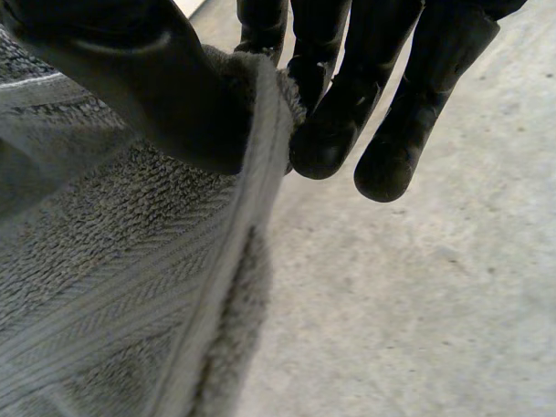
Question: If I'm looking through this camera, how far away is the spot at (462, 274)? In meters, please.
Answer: About 0.633 metres.

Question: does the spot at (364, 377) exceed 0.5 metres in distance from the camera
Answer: Yes.

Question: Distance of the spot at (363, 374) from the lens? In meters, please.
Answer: About 0.655 metres.

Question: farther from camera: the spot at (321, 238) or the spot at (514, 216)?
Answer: The spot at (321, 238).

